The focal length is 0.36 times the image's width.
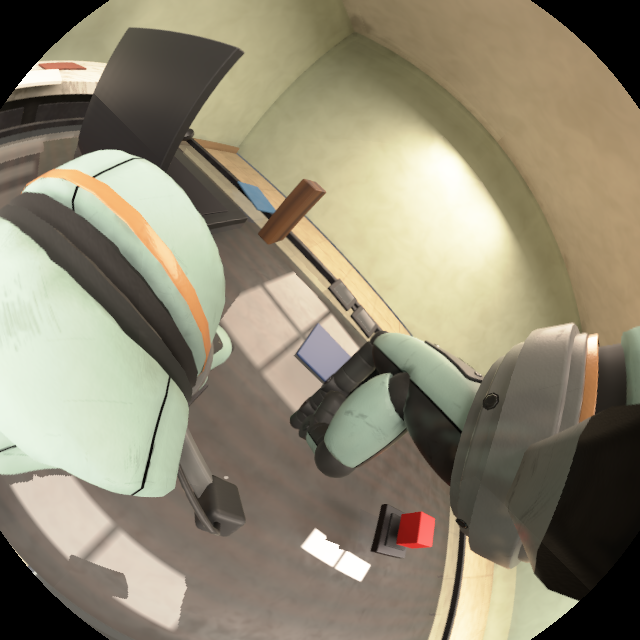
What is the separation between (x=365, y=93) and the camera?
225.2 centimetres

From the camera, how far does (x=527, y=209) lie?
224.6cm

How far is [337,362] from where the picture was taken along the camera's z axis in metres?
0.475

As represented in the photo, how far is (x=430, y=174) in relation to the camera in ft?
8.609

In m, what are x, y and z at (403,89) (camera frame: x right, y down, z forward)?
(1.250, -3.451, 2.046)

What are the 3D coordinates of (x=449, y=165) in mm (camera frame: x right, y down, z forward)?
(1882, -2246, 2454)

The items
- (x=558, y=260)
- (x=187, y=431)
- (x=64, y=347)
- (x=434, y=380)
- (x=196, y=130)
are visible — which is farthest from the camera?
(x=558, y=260)

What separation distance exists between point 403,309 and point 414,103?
3419mm

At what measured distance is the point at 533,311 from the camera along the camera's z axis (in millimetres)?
2862

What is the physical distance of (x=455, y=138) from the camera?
7.242ft

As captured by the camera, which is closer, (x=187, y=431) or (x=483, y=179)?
(x=187, y=431)

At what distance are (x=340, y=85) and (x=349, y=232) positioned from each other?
2.584m

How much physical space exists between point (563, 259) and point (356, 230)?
3786mm

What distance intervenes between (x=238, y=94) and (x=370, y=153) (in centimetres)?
219.6

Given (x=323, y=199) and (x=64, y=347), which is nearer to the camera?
(x=64, y=347)

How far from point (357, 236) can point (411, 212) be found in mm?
932

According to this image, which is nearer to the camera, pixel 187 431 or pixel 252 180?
pixel 187 431

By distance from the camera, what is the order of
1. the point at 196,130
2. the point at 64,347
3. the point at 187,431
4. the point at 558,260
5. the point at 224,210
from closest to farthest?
the point at 64,347 → the point at 187,431 → the point at 224,210 → the point at 196,130 → the point at 558,260

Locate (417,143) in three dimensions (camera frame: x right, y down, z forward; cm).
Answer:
(141.8, -256.6, 245.4)

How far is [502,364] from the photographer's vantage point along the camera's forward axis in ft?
0.135

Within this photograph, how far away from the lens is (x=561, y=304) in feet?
8.392

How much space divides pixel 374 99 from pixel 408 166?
1247mm

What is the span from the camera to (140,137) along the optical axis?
0.174 meters
